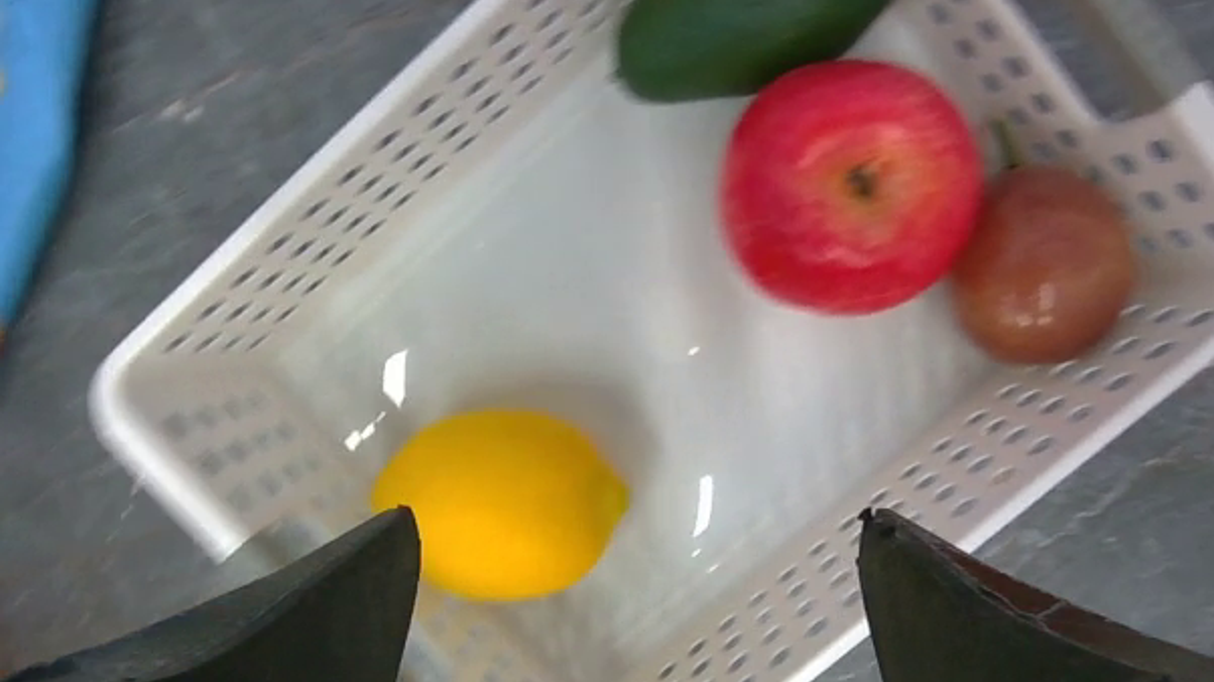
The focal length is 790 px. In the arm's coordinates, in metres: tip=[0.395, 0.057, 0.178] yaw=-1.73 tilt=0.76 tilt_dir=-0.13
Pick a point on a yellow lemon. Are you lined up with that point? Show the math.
Yellow lemon: pixel (501, 505)
Spot straight below the gripper: (650, 421)
Error right in the picture ≈ -0.046 m
Error up in the picture ≈ -0.021 m
Picture right, in the arm's axes = (cos(yaw), sin(yaw)) = (cos(-1.73), sin(-1.73)) = (-0.159, -0.987)
Picture up, in the arm's axes = (-sin(yaw), cos(yaw)) = (0.987, -0.159)
Move = error right × picture right + error up × picture up = -0.046 × (-0.159, -0.987) + (-0.021) × (0.987, -0.159) = (-0.013, 0.049) m
New position = tip + move = (0.395, 0.057) + (-0.013, 0.049) = (0.382, 0.106) m
Length of the move = √((-0.013)² + 0.049²) = 0.051 m
Lined up (within 0.02 m)? 0.051 ≥ 0.02, so no
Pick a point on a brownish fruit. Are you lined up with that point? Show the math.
Brownish fruit: pixel (1045, 265)
Spot straight below the gripper: (650, 421)
Error right in the picture ≈ 0.124 m
Error up in the picture ≈ 0.055 m
Picture right, in the arm's axes = (cos(yaw), sin(yaw)) = (cos(-1.73), sin(-1.73)) = (-0.159, -0.987)
Picture up, in the arm's axes = (-sin(yaw), cos(yaw)) = (0.987, -0.159)
Move = error right × picture right + error up × picture up = 0.124 × (-0.159, -0.987) + 0.055 × (0.987, -0.159) = (0.035, -0.131) m
New position = tip + move = (0.395, 0.057) + (0.035, -0.131) = (0.430, -0.074) m
Length of the move = √(0.035² + (-0.131)²) = 0.136 m
Lined up (within 0.02 m)? 0.136 ≥ 0.02, so no
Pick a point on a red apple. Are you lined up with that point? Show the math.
Red apple: pixel (850, 186)
Spot straight below the gripper: (650, 421)
Error right in the picture ≈ 0.058 m
Error up in the picture ≈ 0.076 m
Picture right, in the arm's axes = (cos(yaw), sin(yaw)) = (cos(-1.73), sin(-1.73)) = (-0.159, -0.987)
Picture up, in the arm's axes = (-sin(yaw), cos(yaw)) = (0.987, -0.159)
Move = error right × picture right + error up × picture up = 0.058 × (-0.159, -0.987) + 0.076 × (0.987, -0.159) = (0.066, -0.069) m
New position = tip + move = (0.395, 0.057) + (0.066, -0.069) = (0.461, -0.012) m
Length of the move = √(0.066² + (-0.069)²) = 0.095 m
Lined up (within 0.02 m)? 0.095 ≥ 0.02, so no
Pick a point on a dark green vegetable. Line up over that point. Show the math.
Dark green vegetable: pixel (753, 9)
Spot straight below the gripper: (650, 421)
Error right in the picture ≈ 0.031 m
Error up in the picture ≈ 0.130 m
Picture right, in the arm's axes = (cos(yaw), sin(yaw)) = (cos(-1.73), sin(-1.73)) = (-0.159, -0.987)
Picture up, in the arm's axes = (-sin(yaw), cos(yaw)) = (0.987, -0.159)
Move = error right × picture right + error up × picture up = 0.031 × (-0.159, -0.987) + 0.130 × (0.987, -0.159) = (0.123, -0.051) m
New position = tip + move = (0.395, 0.057) + (0.123, -0.051) = (0.518, 0.006) m
Length of the move = √(0.123² + (-0.051)²) = 0.133 m
Lined up before the move (within 0.02 m)? 0.133 ≥ 0.02, so no
